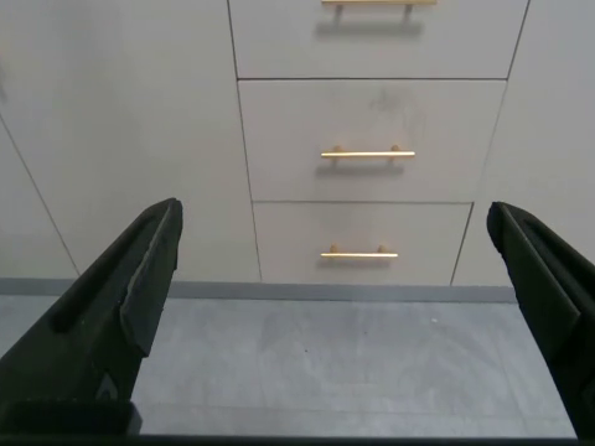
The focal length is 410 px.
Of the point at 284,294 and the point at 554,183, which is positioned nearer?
the point at 554,183

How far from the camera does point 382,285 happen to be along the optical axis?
869 millimetres

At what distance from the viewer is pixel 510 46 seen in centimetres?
54.3

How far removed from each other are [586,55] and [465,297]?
535mm

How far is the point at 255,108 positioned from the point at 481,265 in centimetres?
51.6

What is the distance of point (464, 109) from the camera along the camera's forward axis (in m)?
0.60

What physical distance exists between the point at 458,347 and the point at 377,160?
0.44 m

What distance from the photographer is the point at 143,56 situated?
586 mm

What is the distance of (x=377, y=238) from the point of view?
0.75m

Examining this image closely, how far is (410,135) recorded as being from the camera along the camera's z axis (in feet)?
2.06

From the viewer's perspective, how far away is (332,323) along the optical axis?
0.88 metres

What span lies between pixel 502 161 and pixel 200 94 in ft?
1.60

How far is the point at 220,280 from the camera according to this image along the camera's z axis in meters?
0.85

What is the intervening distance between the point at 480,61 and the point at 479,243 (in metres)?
0.33

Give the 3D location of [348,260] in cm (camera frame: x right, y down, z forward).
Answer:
(10.0, 7.4, 79.0)

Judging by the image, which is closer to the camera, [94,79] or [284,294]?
[94,79]

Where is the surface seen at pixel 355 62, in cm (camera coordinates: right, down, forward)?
(8.1, -22.7, 56.9)

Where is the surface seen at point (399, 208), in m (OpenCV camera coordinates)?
(0.179, -0.025, 0.708)

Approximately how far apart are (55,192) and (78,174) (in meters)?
0.07

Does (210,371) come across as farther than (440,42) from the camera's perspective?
Yes

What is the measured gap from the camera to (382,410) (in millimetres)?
733
